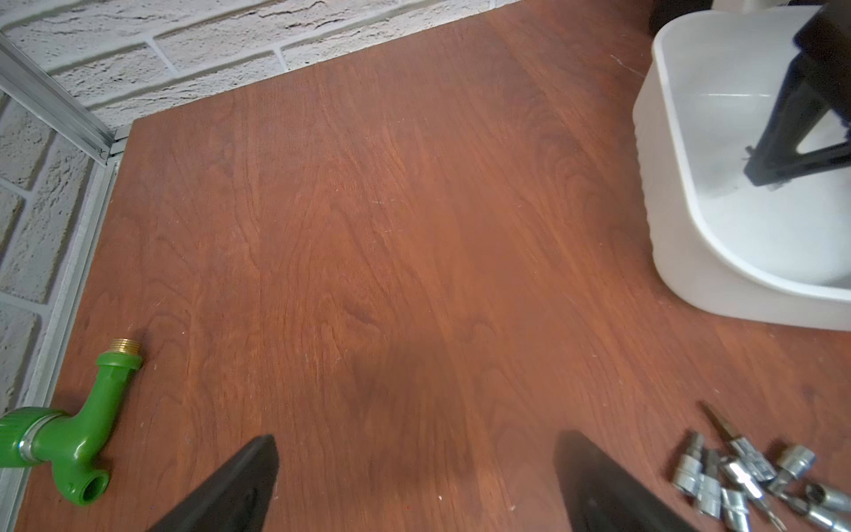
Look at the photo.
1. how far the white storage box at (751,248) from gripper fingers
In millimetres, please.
The gap is 293 millimetres.
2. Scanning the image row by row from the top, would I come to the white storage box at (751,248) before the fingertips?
Yes.
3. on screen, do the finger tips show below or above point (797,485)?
The finger tips appear above point (797,485) in the picture.
